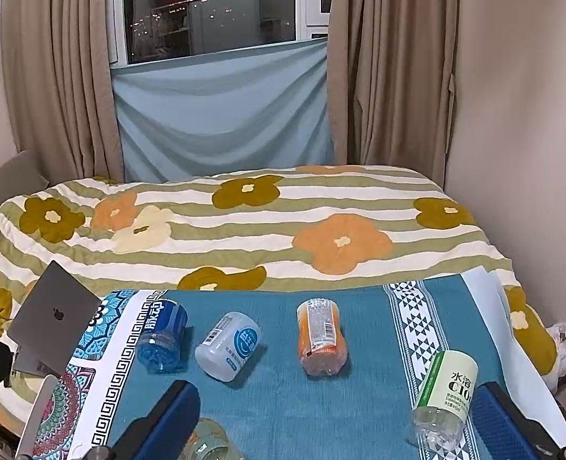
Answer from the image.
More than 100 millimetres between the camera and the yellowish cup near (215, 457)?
yes
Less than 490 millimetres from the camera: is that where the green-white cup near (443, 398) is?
yes
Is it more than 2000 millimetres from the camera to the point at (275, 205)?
no
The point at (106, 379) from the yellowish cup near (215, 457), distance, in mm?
242 millimetres
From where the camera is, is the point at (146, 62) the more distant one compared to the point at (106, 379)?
yes
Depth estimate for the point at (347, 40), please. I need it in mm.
1213 millimetres
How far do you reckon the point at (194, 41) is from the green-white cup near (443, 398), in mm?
1674 millimetres
